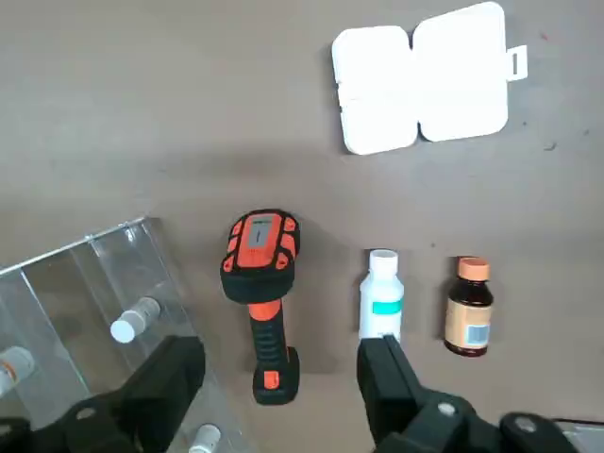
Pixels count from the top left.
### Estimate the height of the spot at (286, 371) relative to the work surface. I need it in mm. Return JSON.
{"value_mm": 72}

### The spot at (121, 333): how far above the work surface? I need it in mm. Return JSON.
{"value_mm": 58}

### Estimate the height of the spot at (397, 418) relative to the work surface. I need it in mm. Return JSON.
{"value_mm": 303}

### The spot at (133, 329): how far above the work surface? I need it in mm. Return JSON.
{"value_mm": 57}

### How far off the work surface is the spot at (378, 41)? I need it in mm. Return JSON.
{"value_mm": 23}

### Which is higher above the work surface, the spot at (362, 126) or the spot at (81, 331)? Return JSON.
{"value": "spot at (362, 126)"}

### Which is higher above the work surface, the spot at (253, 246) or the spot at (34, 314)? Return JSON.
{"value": "spot at (34, 314)"}

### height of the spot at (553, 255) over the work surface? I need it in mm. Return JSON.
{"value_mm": 0}

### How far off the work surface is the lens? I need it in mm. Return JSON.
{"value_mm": 389}

